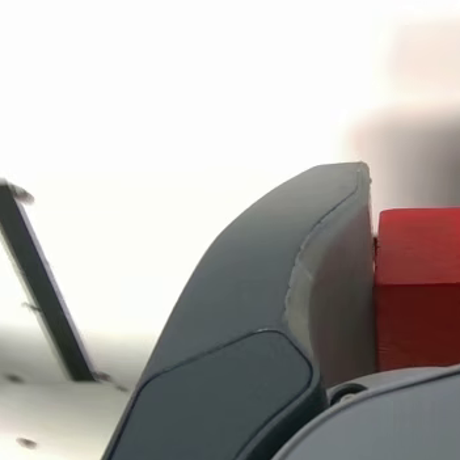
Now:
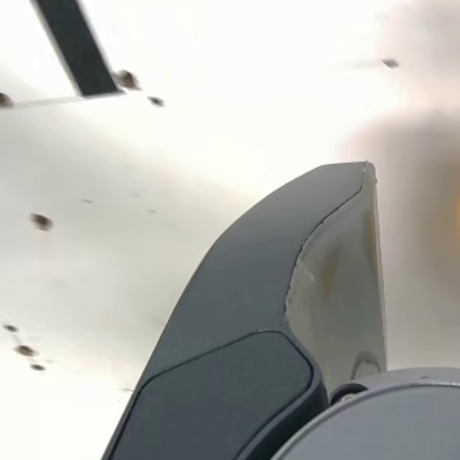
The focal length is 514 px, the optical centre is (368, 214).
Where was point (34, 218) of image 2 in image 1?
[21, 440]
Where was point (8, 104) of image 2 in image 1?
[19, 380]
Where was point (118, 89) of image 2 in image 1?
[96, 380]
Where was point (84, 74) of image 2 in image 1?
[74, 371]
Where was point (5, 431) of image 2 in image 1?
out of view
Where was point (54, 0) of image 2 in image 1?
[62, 337]
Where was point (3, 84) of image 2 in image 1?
[18, 371]
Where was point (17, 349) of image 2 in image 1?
out of view
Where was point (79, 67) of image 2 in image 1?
[72, 367]
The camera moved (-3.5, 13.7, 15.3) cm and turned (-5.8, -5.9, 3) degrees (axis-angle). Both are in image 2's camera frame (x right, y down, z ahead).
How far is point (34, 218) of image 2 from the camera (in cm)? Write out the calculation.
Match in image 1: (21, 440)
Lens distortion: small
Corrected for the turn = (21, 440) rotated by (5.8, 5.9, -3) degrees = (114, 384)
Shift in y = 384 − 218 = 166 px
Pixels from centre = 384 − 214 = 170 px
Depth = (focal length × move down − pixels from centre × move ahead) / shift = (514 × 13.7 − 170 × 15.3) / 166 = (7041.8 − 2601) / 166 = 4440.8 / 166 = 26.8 cm
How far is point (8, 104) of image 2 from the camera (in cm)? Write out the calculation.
Match in image 1: (19, 380)
Lens distortion: too large to triangulate
Depth by eye ≈ 22.5 cm
